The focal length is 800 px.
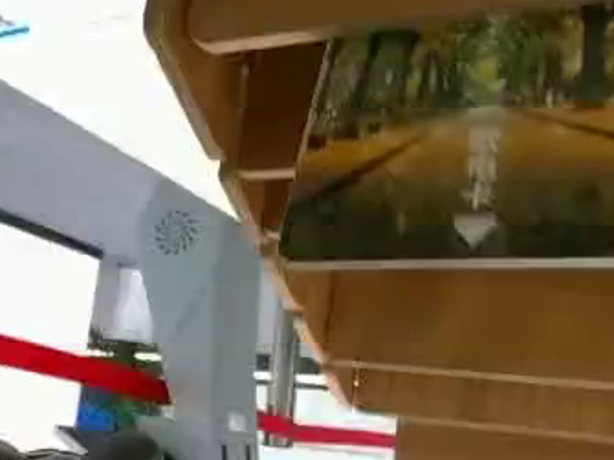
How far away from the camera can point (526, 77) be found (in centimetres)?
11.2

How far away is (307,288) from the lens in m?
0.201

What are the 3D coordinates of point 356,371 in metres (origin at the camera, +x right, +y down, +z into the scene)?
(0.014, 0.041, 0.231)

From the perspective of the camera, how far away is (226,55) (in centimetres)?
15.8

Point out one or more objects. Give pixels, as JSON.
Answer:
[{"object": "card", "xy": [504, 127]}, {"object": "wooden organizer", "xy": [609, 341]}]

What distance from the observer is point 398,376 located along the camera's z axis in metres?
0.229

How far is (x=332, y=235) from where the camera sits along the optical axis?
110mm

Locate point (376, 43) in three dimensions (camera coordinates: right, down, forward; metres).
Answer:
(0.011, -0.029, 0.127)

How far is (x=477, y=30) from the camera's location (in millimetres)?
120

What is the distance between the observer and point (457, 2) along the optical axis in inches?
4.72

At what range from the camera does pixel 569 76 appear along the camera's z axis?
109 millimetres
